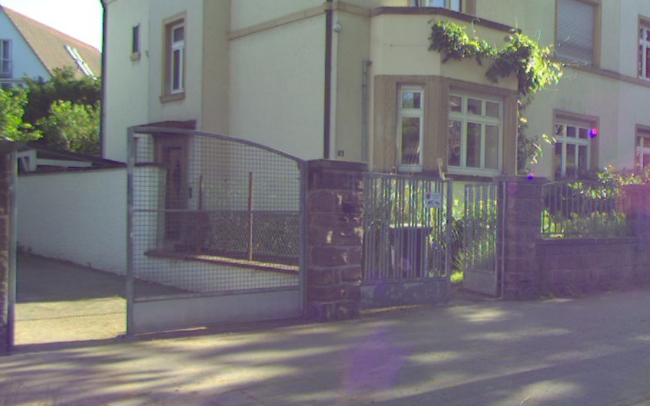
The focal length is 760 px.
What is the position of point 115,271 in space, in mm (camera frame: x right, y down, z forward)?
(-3536, 1153, 14013)

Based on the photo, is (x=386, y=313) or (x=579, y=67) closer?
(x=386, y=313)

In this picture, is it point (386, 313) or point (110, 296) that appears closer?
point (386, 313)

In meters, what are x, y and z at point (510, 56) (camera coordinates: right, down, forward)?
(3.95, -3.02, 15.83)

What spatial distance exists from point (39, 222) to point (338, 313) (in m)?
10.7

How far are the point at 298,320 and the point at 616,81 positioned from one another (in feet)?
50.7

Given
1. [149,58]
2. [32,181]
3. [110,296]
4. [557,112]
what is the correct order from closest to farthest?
1. [110,296]
2. [32,181]
3. [557,112]
4. [149,58]

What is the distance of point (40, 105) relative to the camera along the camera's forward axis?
1480 inches

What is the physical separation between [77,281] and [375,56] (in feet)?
22.9

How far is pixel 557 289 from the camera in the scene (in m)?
11.3

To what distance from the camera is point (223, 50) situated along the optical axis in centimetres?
1863

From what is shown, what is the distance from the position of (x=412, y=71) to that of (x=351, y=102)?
134 centimetres

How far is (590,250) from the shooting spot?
471 inches

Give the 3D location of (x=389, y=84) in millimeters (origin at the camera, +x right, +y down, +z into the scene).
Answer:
(1321, -2282, 15299)

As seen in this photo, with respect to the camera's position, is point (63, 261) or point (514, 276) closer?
point (514, 276)

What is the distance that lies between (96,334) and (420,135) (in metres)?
8.71

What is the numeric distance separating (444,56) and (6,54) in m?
50.7

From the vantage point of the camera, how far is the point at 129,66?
23.7m

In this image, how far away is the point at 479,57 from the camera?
15471 millimetres

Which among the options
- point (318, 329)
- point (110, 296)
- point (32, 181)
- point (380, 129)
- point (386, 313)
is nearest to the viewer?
point (318, 329)

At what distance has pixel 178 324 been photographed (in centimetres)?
810

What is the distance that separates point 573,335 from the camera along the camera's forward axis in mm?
7921

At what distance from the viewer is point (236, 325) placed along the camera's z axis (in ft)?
28.2
